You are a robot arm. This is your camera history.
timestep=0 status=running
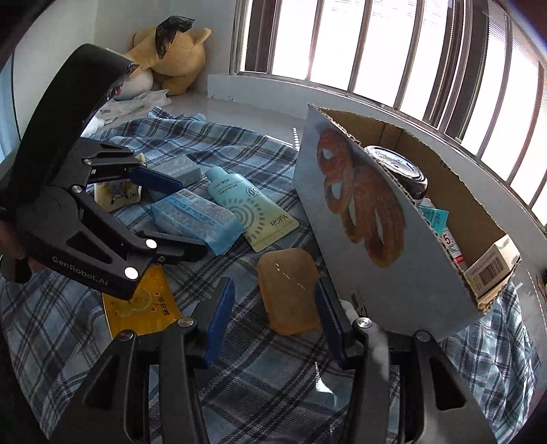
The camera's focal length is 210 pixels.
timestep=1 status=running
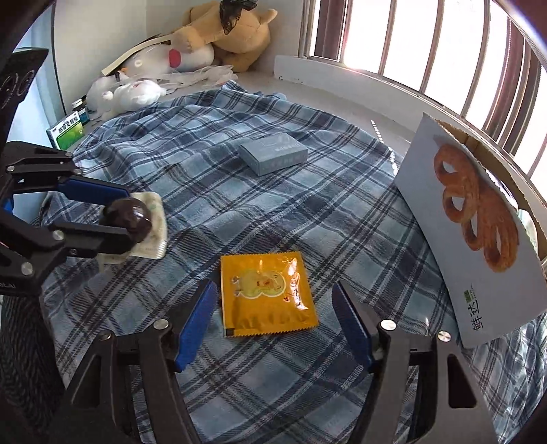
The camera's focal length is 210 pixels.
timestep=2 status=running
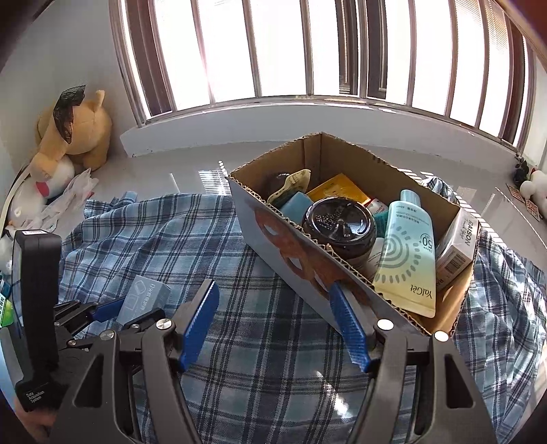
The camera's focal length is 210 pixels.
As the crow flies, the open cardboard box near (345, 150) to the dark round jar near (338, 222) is 0.119 m.
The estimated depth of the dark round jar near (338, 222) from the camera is 0.137 m.
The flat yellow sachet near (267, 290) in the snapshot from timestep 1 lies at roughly 0.130 m from the camera.
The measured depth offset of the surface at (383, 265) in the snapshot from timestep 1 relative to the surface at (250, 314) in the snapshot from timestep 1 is 0.033 m.
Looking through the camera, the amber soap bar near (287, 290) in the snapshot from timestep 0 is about 0.132 m away.
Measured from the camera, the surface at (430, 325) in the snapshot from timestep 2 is 0.107 m away.
